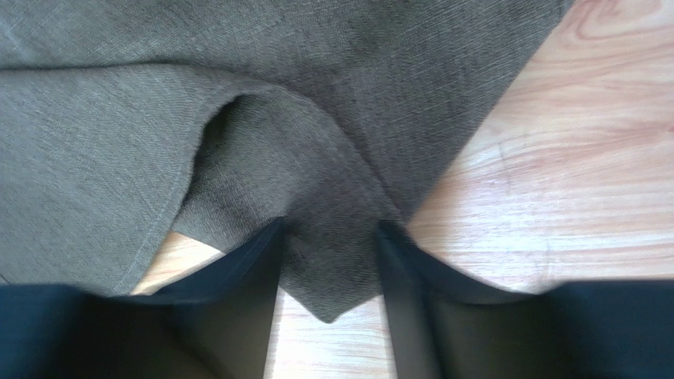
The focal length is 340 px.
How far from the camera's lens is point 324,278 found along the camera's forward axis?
150 millimetres

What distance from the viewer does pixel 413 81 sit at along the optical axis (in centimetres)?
13.5

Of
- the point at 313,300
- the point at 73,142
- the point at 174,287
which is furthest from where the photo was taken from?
the point at 73,142

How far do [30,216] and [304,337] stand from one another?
184mm

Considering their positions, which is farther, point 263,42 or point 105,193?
point 105,193

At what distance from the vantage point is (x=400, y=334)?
10.4cm

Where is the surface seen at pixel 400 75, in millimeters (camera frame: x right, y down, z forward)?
(27, -46, 136)

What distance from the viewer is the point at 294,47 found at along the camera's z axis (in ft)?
0.471

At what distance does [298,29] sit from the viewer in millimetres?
141

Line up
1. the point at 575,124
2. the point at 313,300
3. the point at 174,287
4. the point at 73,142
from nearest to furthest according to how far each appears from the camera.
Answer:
the point at 174,287
the point at 575,124
the point at 313,300
the point at 73,142

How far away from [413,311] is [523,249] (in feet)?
0.262

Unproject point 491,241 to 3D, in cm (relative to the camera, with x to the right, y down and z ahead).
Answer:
(6.7, 2.3, 14.3)

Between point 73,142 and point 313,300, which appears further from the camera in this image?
point 73,142

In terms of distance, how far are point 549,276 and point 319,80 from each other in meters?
0.127

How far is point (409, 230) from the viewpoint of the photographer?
0.497ft

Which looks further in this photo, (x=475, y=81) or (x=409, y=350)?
(x=475, y=81)

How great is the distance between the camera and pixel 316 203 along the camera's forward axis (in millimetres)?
146

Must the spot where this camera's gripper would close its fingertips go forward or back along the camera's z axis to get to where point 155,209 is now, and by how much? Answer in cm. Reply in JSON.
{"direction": "forward", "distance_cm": 2.5}

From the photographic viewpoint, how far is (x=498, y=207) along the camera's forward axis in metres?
0.140

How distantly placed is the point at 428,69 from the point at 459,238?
7.2 centimetres

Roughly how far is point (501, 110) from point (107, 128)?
0.183m

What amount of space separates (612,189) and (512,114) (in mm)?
47

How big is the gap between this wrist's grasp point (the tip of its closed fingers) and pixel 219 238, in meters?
0.057

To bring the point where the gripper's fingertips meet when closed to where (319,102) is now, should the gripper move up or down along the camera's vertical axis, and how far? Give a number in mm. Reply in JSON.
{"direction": "up", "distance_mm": 54}

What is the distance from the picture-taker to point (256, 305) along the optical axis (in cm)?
9.8

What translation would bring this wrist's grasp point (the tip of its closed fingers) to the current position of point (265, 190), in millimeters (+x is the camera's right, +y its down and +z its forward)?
(-30, -16, 6)

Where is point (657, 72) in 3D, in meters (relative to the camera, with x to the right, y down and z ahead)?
(0.113, -0.040, 0.117)
